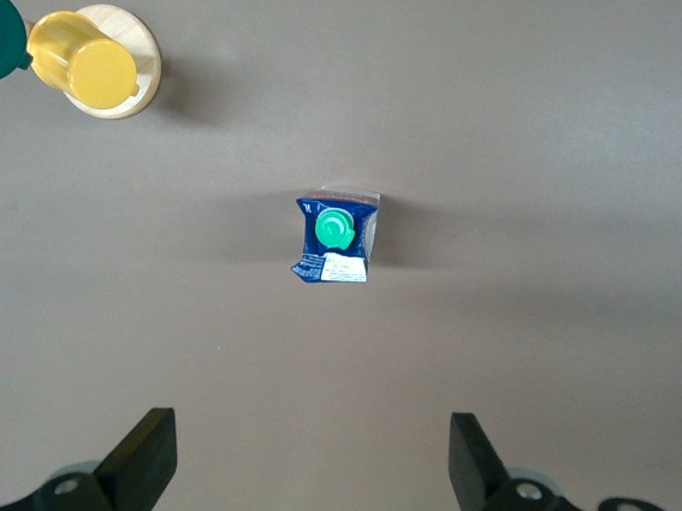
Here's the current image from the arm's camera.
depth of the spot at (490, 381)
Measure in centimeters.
It's 61.7 centimeters away.
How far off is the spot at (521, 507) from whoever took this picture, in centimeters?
The depth is 9.7 centimeters.
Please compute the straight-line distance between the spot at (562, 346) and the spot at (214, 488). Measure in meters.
They're about 0.531 meters apart.
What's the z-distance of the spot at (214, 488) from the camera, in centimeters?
It's 68.0 centimeters away.
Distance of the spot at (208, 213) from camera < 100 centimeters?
yep
